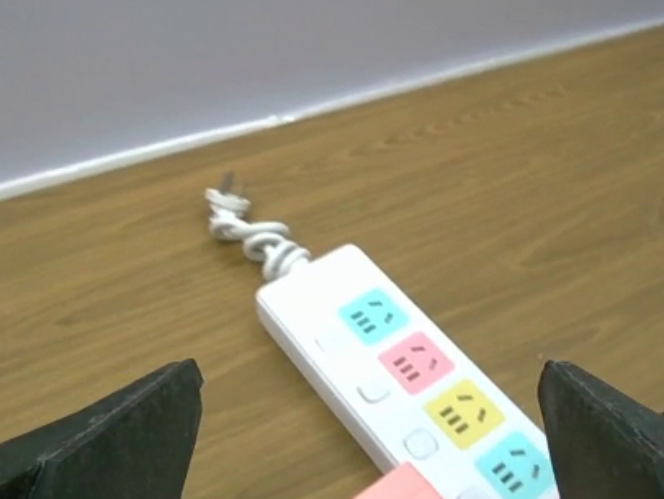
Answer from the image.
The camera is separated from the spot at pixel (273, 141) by 56.4 centimetres.
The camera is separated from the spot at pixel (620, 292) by 43.8 centimetres.
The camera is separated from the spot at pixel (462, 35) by 63.4 centimetres.
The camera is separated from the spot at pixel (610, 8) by 70.0 centimetres.
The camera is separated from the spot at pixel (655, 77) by 64.1 centimetres.
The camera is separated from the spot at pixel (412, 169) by 53.6 centimetres.
